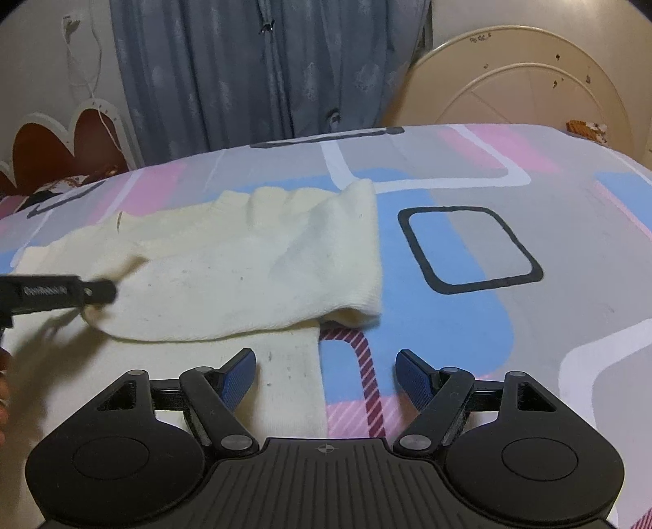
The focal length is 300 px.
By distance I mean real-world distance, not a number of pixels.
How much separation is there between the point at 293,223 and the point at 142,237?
0.173 meters

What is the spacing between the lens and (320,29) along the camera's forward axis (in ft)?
2.776

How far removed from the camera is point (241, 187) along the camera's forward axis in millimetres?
337

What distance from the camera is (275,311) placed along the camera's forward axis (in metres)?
0.186

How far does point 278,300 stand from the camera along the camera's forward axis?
190 mm

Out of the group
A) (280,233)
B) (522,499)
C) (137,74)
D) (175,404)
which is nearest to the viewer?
(522,499)

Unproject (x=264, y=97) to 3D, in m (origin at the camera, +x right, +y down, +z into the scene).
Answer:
(-0.248, -0.764, 1.072)

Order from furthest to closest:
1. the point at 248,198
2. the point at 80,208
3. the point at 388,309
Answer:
1. the point at 80,208
2. the point at 248,198
3. the point at 388,309

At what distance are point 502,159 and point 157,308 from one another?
43.3cm

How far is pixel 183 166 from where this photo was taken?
0.423 m

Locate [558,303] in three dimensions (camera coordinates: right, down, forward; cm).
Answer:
(17.2, 1.6, 17.5)

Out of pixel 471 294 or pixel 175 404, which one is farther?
pixel 471 294

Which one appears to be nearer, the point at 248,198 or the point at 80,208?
the point at 248,198

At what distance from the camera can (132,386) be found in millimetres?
76

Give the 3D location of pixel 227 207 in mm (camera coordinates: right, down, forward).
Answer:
(-100, -77, 297)

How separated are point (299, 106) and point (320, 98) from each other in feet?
0.294

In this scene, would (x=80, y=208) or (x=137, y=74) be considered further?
(x=137, y=74)

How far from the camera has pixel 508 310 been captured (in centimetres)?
17.9

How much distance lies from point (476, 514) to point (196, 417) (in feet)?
0.219

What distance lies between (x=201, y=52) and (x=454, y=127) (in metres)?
1.058

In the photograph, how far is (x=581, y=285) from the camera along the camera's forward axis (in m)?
0.182

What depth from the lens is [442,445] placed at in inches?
2.27

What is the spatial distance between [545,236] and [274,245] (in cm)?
24.6
